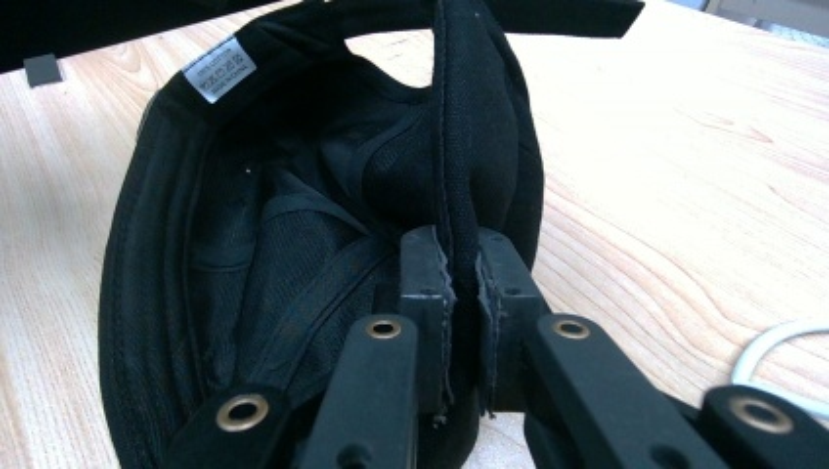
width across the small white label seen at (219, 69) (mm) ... 18
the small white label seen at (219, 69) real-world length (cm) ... 2.8
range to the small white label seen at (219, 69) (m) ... 0.196
